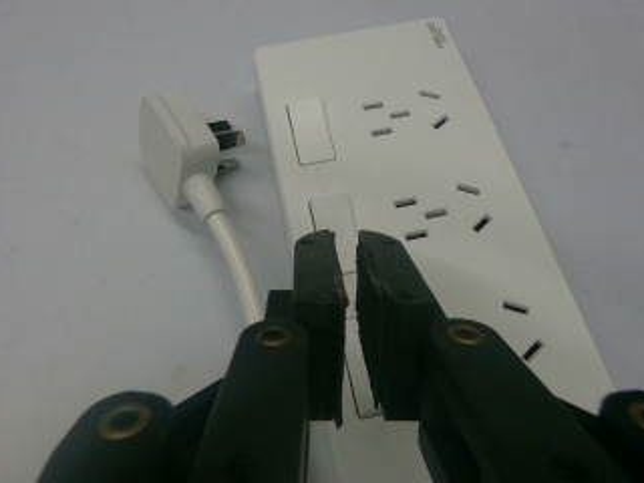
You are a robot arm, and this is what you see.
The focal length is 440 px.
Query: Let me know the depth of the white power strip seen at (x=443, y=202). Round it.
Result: It's roughly 0.16 meters from the lens.
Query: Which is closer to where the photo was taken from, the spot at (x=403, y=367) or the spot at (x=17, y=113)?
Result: The spot at (x=403, y=367) is nearer.
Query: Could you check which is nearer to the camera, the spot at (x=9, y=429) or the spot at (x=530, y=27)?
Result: It looks like the spot at (x=9, y=429) is nearer.
